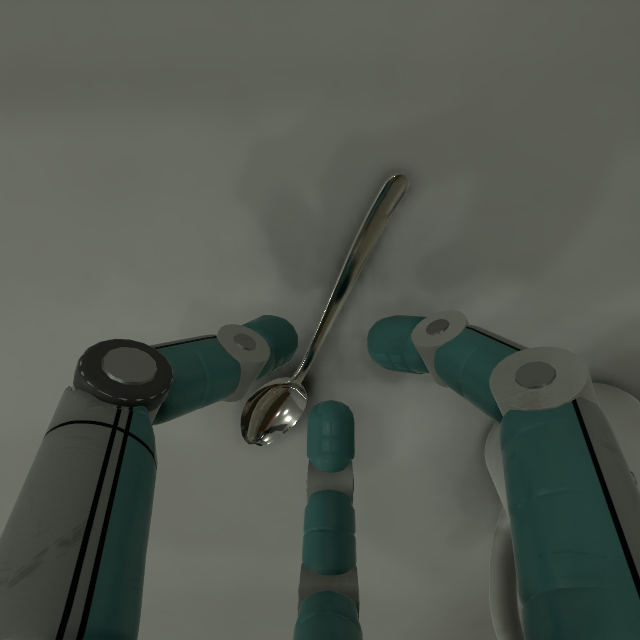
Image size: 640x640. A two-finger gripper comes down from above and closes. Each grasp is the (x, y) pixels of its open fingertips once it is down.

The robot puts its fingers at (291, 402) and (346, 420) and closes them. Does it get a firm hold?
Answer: No

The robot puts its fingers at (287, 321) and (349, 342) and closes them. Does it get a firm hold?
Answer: Yes

